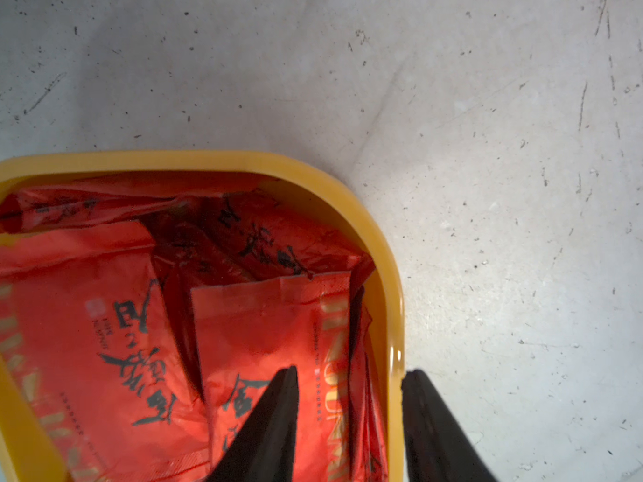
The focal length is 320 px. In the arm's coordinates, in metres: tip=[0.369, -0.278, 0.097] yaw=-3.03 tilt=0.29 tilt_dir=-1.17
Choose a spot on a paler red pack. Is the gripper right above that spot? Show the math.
Paler red pack: pixel (70, 296)
Spot straight below the gripper: (359, 337)
Offset right in the image: about -0.090 m
Offset up in the image: about 0.023 m
Image right, in the arm's axes = (cos(yaw), sin(yaw)) = (cos(-3.03), sin(-3.03)) = (-0.994, -0.111)
Image up, in the arm's axes = (-sin(yaw), cos(yaw)) = (0.111, -0.994)
Move = offset right * image right + offset up * image up = -0.090 * (-0.994, -0.111) + 0.023 * (0.111, -0.994) = (0.092, -0.013) m
Target = tip + move = (0.369, -0.278) + (0.092, -0.013) = (0.461, -0.291) m
Length of the move = sqrt(0.092^2 + (-0.013)^2) = 0.093 m
Lined up (within 0.02 m)? 0.093 >= 0.02, so no
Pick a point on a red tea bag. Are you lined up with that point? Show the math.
Red tea bag: pixel (275, 241)
Spot straight below the gripper: (359, 337)
Offset right in the image: about -0.036 m
Offset up in the image: about 0.030 m
Image right, in the arm's axes = (cos(yaw), sin(yaw)) = (cos(-3.03), sin(-3.03)) = (-0.994, -0.111)
Image up, in the arm's axes = (-sin(yaw), cos(yaw)) = (0.111, -0.994)
Move = offset right * image right + offset up * image up = -0.036 * (-0.994, -0.111) + 0.030 * (0.111, -0.994) = (0.039, -0.026) m
Target = tip + move = (0.369, -0.278) + (0.039, -0.026) = (0.408, -0.304) m
Length of the move = sqrt(0.039^2 + (-0.026)^2) = 0.047 m
Lined up (within 0.02 m)? 0.047 >= 0.02, so no
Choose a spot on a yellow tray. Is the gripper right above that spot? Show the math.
Yellow tray: pixel (32, 466)
Spot straight below the gripper: (359, 337)
Offset right in the image: about -0.140 m
Offset up in the image: about -0.060 m
Image right, in the arm's axes = (cos(yaw), sin(yaw)) = (cos(-3.03), sin(-3.03)) = (-0.994, -0.111)
Image up, in the arm's axes = (-sin(yaw), cos(yaw)) = (0.111, -0.994)
Move = offset right * image right + offset up * image up = -0.140 * (-0.994, -0.111) + (-0.060) * (0.111, -0.994) = (0.133, 0.075) m
Target = tip + move = (0.369, -0.278) + (0.133, 0.075) = (0.502, -0.203) m
Length of the move = sqrt(0.133^2 + 0.075^2) = 0.153 m
Lined up (within 0.02 m)? 0.153 >= 0.02, so no
